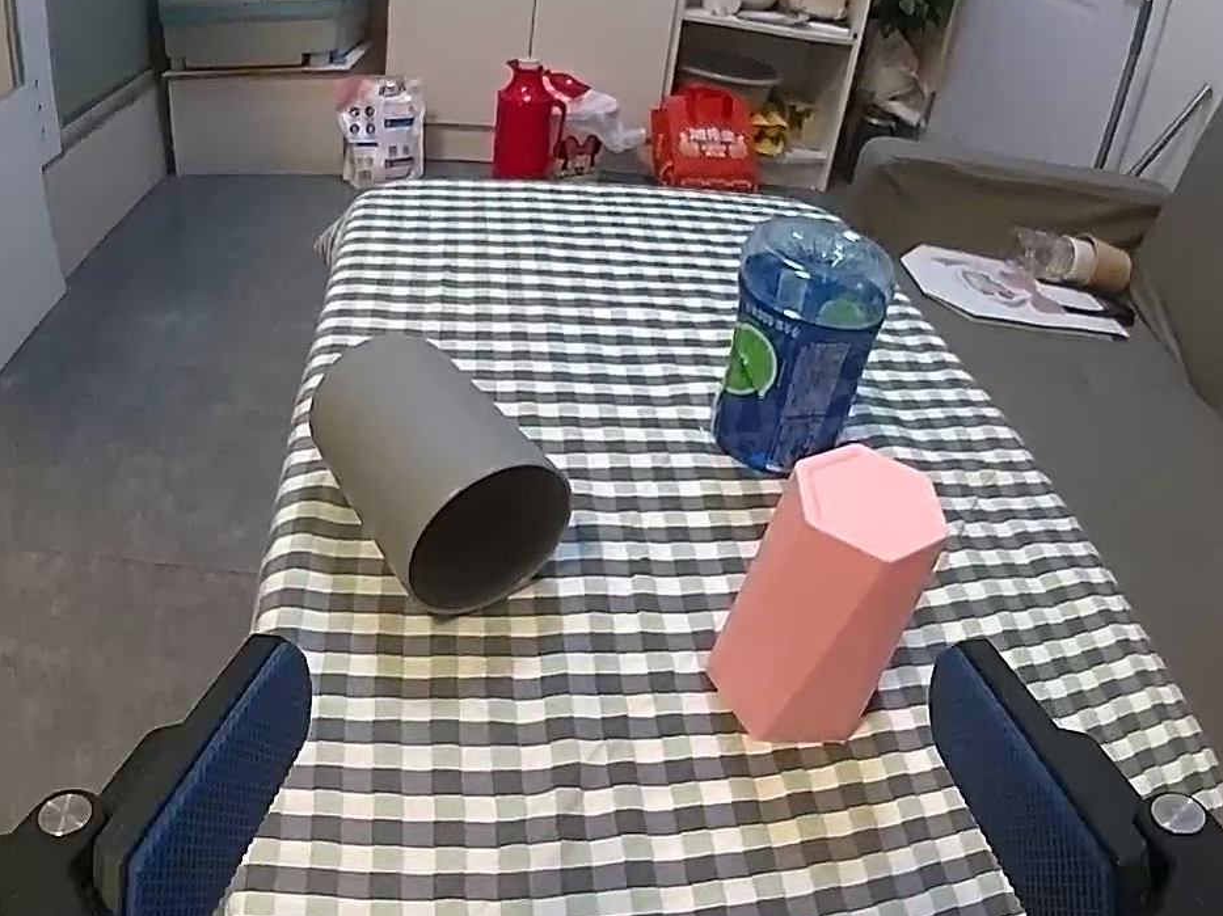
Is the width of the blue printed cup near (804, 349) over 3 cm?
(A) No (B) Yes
B
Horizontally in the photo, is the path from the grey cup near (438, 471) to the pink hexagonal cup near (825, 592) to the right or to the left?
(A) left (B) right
B
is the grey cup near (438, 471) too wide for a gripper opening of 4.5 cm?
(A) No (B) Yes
B
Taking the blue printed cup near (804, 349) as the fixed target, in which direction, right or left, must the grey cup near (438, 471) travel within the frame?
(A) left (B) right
B
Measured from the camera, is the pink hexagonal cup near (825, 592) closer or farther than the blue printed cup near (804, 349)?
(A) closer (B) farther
A
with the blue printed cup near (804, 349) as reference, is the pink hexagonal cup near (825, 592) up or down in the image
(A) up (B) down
B
